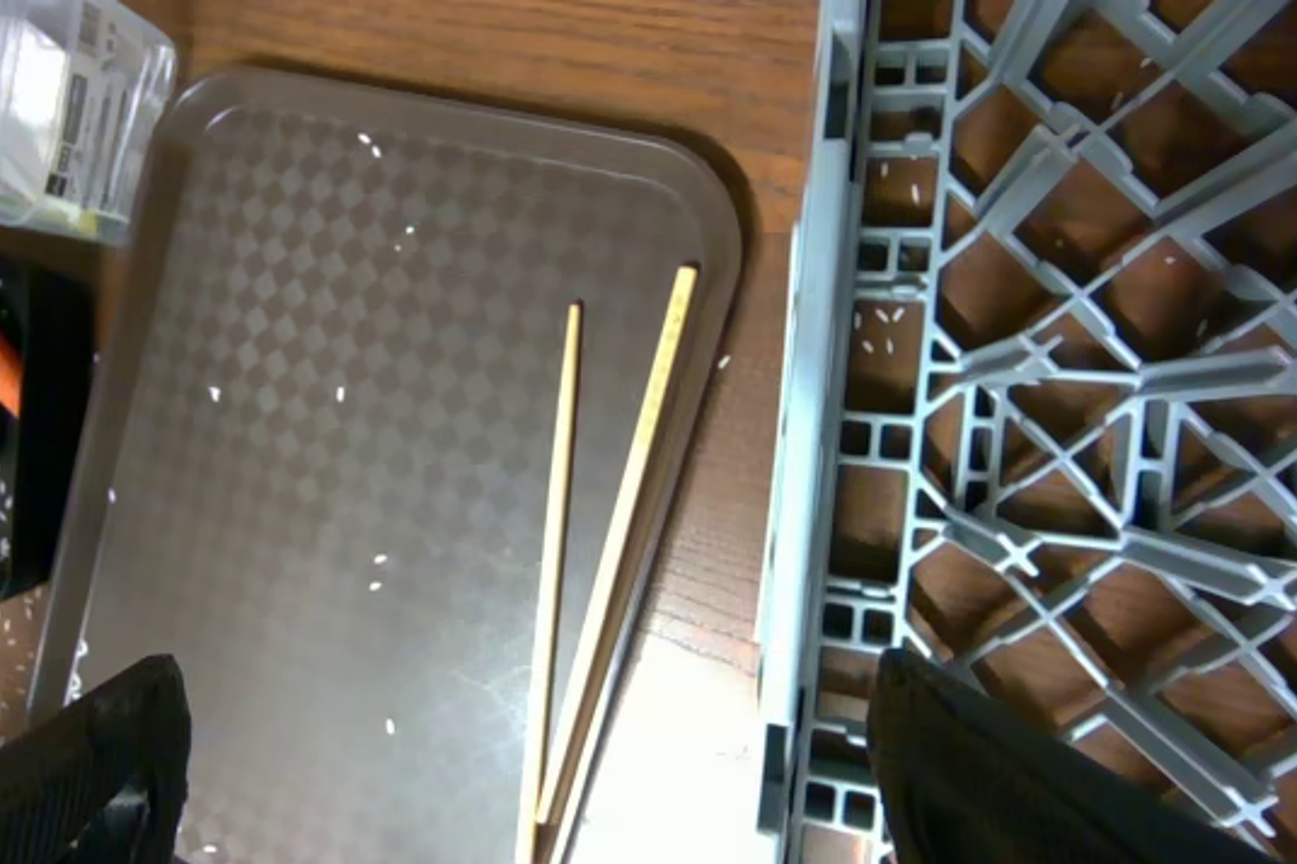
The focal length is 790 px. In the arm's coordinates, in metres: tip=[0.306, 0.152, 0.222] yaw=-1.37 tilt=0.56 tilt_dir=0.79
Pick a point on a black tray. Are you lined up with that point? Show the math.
Black tray: at (39, 303)
Spot straight below the gripper: (730, 537)
Offset right in the picture ~ -0.341 m
Offset up in the picture ~ 0.109 m
Picture right, in the arm's axes = (cos(yaw), sin(yaw)) = (cos(-1.37), sin(-1.37)) = (0.199, -0.980)
Picture up, in the arm's axes = (-sin(yaw), cos(yaw)) = (0.980, 0.199)
Move = offset right * picture right + offset up * picture up = -0.341 * (0.199, -0.980) + 0.109 * (0.980, 0.199) = (0.039, 0.356) m
Target = tip + move = (0.306, 0.152) + (0.039, 0.356) = (0.345, 0.508) m
Distance to move = sqrt(0.039**2 + 0.356**2) = 0.358 m
Lined up (within 0.02 m)? 0.358 >= 0.02, so no
